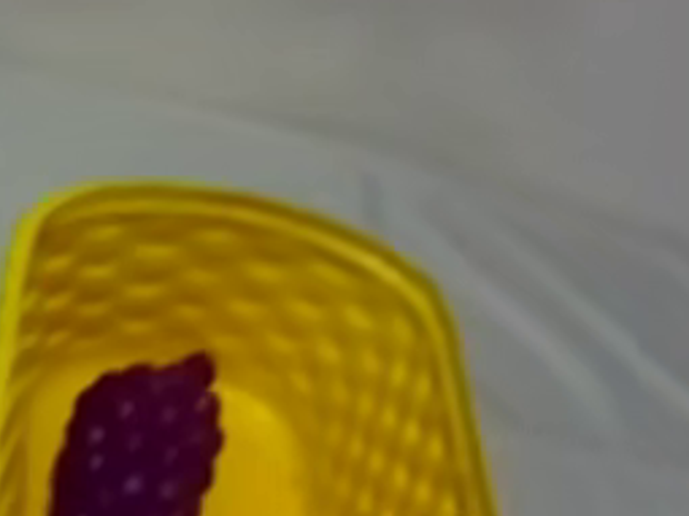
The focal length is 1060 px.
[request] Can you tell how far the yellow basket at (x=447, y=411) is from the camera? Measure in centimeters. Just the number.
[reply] 42.4
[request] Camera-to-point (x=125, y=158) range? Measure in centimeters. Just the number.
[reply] 59.7
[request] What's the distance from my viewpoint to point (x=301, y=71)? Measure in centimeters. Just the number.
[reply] 66.1
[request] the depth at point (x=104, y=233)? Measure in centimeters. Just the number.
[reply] 42.8
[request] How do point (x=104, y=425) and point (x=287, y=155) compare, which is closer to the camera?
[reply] point (x=104, y=425)
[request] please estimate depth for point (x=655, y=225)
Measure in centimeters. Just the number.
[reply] 78.5
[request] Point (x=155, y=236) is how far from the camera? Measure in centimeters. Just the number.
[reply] 44.3
